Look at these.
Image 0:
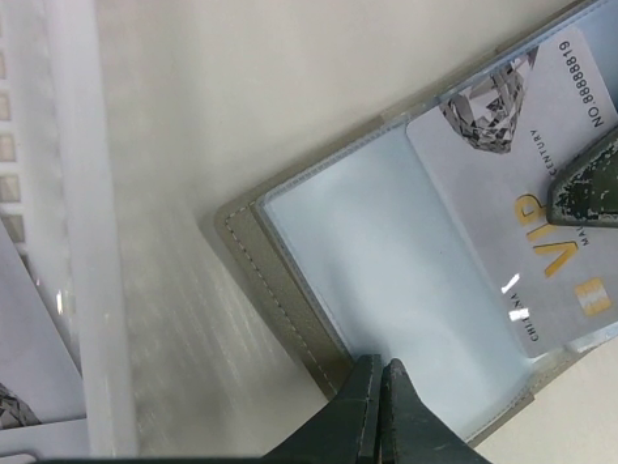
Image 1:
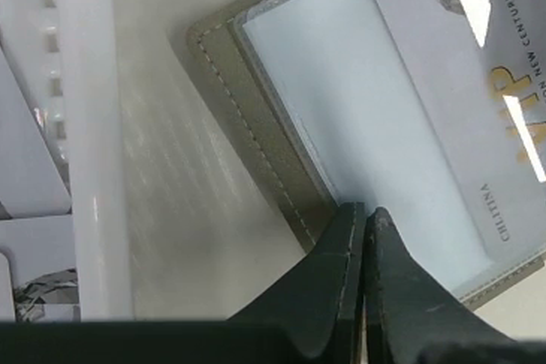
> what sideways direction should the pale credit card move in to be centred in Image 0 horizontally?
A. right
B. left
B
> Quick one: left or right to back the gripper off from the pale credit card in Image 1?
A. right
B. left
B
